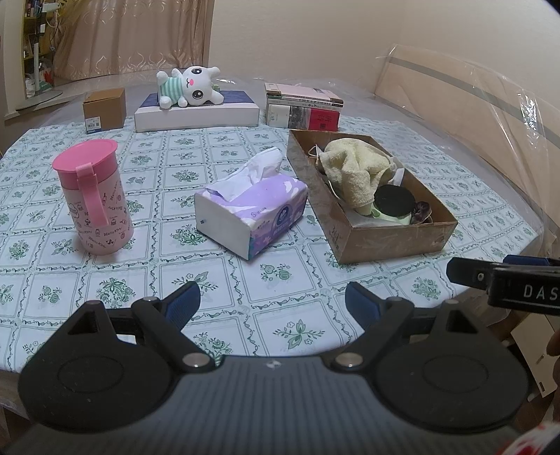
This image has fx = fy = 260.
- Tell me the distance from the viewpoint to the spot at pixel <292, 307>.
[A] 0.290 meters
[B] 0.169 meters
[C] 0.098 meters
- A
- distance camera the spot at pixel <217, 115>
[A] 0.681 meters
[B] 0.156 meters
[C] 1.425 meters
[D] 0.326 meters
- A
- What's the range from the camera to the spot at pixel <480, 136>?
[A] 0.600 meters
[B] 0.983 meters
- B
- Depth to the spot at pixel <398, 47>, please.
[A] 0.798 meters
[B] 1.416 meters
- B
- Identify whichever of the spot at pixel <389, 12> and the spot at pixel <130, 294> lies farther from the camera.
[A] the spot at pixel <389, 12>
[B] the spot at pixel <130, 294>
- A
